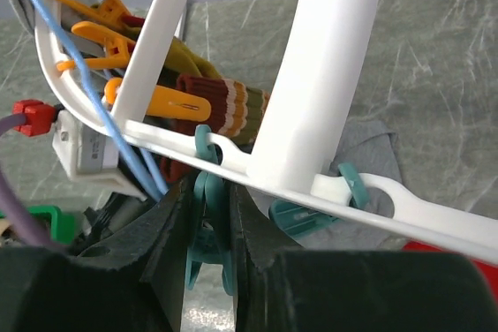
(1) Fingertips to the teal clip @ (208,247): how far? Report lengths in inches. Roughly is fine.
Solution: 1 inch
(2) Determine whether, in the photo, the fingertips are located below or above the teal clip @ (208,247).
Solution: above
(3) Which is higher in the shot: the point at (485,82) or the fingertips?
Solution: the point at (485,82)
